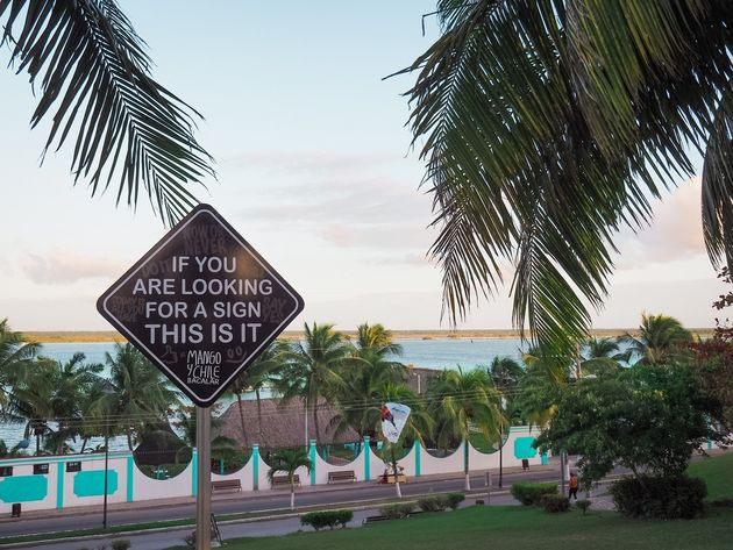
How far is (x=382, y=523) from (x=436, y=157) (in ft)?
82.4

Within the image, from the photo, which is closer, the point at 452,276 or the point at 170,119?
the point at 170,119

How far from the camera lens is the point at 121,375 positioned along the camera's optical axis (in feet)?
126

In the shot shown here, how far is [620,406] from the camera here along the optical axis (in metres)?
20.0

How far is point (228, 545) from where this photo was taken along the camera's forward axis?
2325 centimetres

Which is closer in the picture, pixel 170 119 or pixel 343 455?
pixel 170 119

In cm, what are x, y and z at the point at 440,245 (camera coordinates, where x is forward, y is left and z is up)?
(390, -35, 14)

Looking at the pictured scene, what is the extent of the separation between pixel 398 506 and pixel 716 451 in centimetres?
2542

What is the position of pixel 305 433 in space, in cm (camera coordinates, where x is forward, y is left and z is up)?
(4606, 338, -875)

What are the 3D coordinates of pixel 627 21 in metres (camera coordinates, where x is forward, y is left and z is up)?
(2.87, -0.90, 0.87)

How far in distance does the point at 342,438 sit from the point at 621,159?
1726 inches

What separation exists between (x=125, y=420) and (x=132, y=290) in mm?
37422

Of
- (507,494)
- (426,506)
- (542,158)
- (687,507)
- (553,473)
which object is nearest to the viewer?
(542,158)

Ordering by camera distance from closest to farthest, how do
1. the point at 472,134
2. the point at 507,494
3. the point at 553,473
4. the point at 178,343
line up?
the point at 178,343
the point at 472,134
the point at 507,494
the point at 553,473

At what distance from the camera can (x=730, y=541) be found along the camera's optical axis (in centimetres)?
1648

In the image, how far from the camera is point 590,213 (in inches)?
168

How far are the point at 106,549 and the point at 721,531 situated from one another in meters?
17.5

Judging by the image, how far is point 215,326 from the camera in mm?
2744

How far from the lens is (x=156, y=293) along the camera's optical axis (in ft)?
8.97

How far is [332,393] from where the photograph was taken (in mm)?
41125

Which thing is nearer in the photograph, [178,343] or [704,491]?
[178,343]

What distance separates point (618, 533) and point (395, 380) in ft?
78.1

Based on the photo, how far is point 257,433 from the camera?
149 ft
